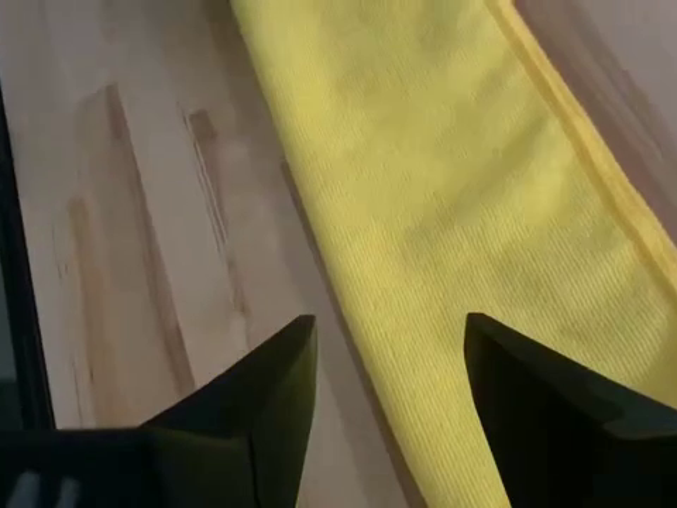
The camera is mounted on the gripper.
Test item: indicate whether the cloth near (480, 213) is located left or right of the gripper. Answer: Right.
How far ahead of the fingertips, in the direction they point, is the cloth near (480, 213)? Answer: Roughly 4.6 in.
